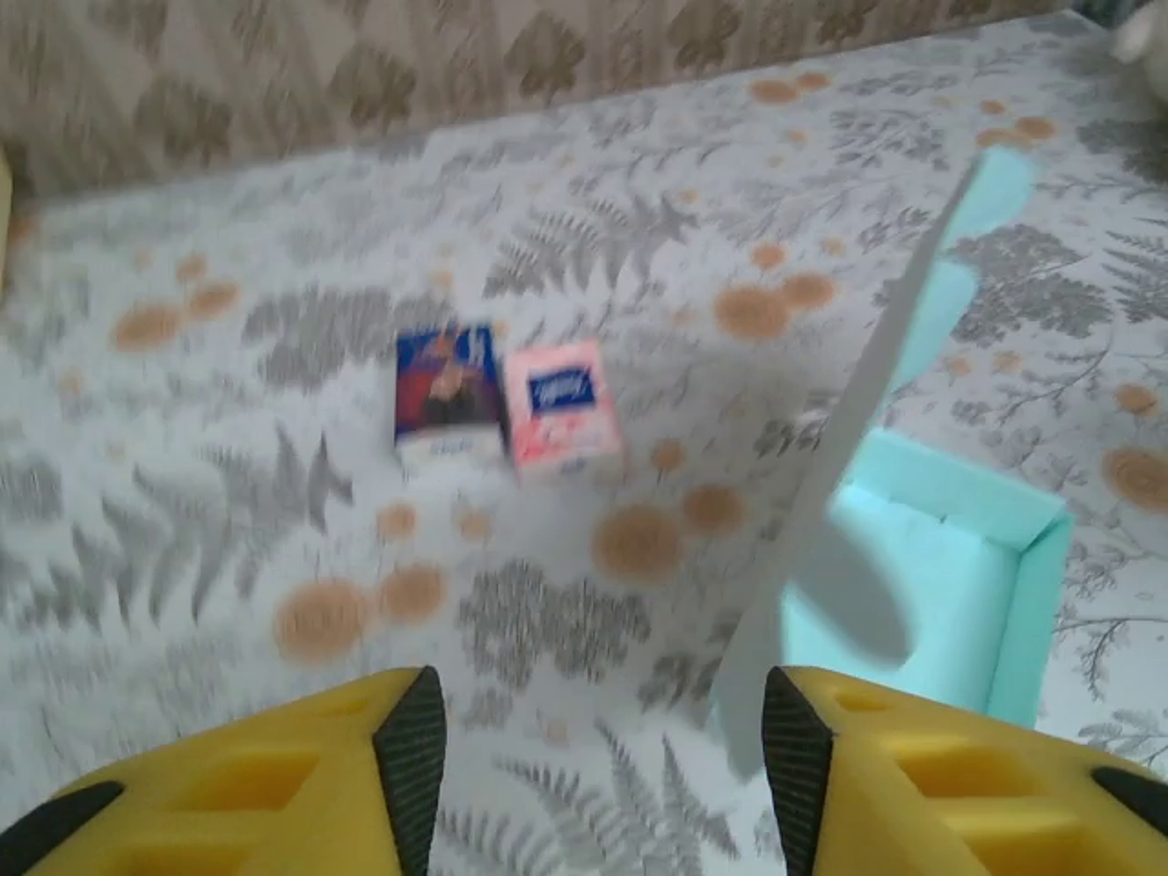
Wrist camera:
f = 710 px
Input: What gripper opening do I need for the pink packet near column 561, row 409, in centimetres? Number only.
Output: 5.1
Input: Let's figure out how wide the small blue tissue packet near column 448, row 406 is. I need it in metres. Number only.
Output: 0.052
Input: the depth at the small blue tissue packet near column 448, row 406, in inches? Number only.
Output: 13.9
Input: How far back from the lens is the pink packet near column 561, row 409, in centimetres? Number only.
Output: 35.0
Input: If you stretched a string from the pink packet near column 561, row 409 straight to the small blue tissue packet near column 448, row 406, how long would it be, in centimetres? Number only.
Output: 5.6
